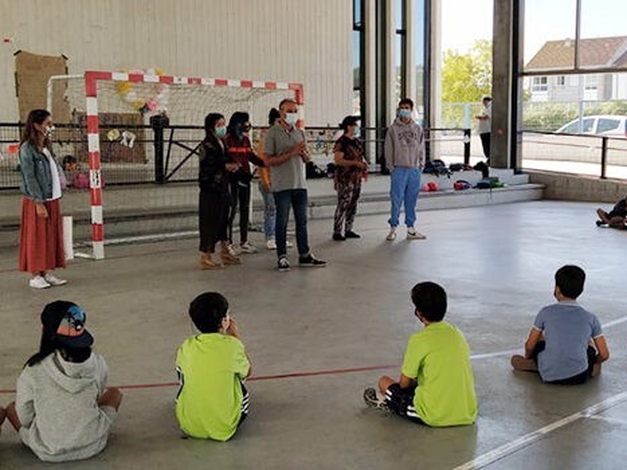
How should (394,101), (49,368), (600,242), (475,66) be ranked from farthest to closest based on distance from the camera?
(475,66), (394,101), (600,242), (49,368)

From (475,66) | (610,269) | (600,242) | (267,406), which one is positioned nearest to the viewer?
(267,406)

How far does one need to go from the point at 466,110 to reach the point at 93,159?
79.5 ft

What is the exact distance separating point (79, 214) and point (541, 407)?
880cm

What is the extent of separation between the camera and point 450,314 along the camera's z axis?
6.88 metres

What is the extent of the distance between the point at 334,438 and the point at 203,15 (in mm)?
13355

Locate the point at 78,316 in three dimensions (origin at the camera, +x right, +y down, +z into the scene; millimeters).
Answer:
(-1030, 357, 3795)

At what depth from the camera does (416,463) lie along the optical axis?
150 inches

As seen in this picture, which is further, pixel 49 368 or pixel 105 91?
pixel 105 91

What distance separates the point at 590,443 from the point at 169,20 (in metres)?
13.4

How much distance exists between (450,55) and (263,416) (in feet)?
131

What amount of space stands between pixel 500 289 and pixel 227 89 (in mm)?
8826

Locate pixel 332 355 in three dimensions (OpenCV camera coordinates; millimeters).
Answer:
(128, 808, 5695)

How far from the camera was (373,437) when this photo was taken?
164 inches

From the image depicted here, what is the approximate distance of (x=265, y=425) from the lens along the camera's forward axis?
14.4 ft

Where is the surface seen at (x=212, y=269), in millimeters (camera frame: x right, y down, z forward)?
(-1073, 366, 9143)

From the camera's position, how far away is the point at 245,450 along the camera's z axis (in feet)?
13.2

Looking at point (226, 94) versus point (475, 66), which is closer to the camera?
point (226, 94)

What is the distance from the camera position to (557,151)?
88.3ft

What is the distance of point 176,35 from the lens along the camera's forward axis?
15.9 metres

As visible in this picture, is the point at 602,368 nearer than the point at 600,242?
Yes

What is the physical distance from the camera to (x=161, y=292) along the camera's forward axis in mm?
7895

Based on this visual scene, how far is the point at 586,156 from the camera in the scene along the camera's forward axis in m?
26.4
